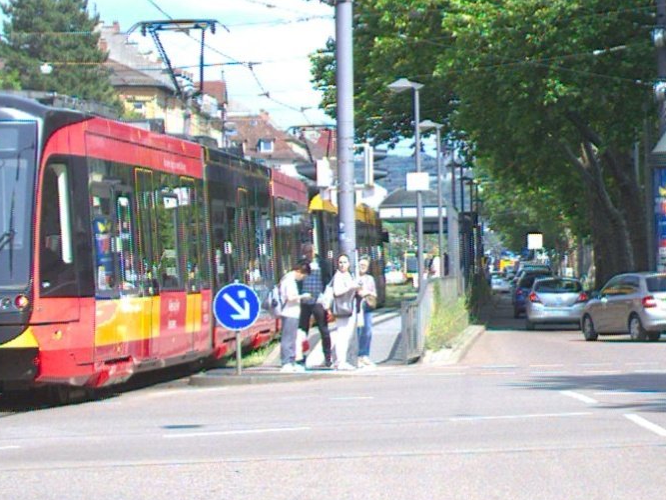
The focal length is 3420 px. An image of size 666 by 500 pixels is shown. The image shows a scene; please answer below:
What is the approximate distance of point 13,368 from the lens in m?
36.9

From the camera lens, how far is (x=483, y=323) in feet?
190

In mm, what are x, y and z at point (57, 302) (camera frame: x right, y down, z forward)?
(-2888, 551, 36126)

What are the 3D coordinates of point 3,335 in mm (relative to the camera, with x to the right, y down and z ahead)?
(-3447, 893, 36056)

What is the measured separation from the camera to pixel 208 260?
45.6m

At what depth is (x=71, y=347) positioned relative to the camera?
36.4 meters

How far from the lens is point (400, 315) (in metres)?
50.6

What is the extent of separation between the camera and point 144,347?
3980 cm

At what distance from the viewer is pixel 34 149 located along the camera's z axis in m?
36.5

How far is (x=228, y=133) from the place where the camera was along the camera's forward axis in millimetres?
53317

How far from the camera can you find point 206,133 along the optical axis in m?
52.1
